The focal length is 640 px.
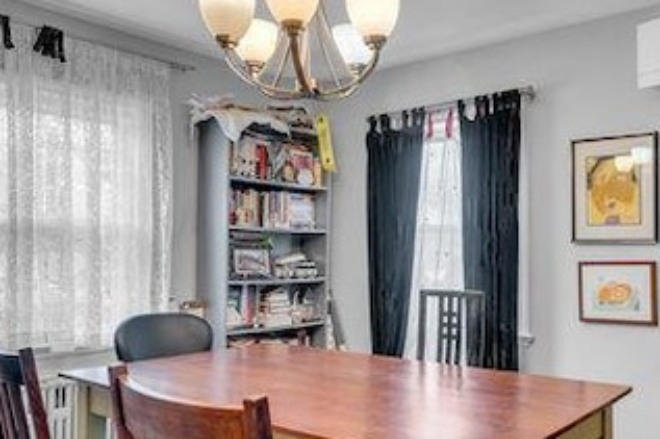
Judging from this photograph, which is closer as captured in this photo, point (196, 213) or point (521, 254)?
point (521, 254)

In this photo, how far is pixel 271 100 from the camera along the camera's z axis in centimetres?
451

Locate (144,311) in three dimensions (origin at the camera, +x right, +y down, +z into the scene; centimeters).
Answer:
(-100, 52, 375)

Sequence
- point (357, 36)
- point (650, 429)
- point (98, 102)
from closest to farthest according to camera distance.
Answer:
point (357, 36)
point (650, 429)
point (98, 102)

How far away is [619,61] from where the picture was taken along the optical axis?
10.4 feet

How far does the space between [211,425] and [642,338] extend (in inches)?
103

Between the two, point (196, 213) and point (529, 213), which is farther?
point (196, 213)

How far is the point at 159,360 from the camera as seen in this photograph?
9.06 feet

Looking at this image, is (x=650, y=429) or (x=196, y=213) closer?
(x=650, y=429)

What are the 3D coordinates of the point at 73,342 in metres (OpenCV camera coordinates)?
(-1.28, 0.63, 3.49)

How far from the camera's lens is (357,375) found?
2.33 m

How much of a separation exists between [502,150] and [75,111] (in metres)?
2.26

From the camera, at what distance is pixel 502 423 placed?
1.62m

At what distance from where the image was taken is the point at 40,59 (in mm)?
3488

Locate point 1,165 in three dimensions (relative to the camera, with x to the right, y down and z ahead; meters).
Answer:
(-1.52, -0.24, 3.33)

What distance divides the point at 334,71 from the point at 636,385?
249 cm

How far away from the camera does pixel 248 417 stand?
1.05 metres

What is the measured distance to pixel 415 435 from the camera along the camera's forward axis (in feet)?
5.04

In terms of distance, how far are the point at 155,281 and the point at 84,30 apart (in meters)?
1.39

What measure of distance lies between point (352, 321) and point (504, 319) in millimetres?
1239

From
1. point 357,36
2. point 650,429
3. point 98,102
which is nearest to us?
point 357,36

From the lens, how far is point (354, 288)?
4.40 meters

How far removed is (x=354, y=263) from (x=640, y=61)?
87.8 inches
